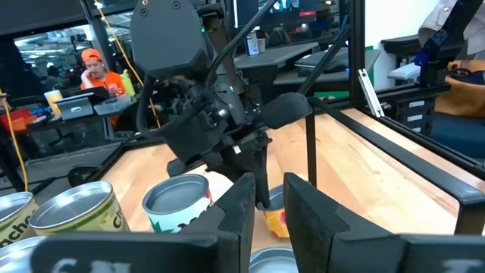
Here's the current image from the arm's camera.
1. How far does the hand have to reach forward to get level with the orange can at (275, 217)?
15.1 centimetres.
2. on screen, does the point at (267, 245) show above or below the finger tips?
Below.
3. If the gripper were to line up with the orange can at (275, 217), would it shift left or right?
Right.
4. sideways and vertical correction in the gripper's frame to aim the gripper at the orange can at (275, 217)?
2.7 centimetres to the right / 13.6 centimetres down.
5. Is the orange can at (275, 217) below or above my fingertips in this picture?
Below.
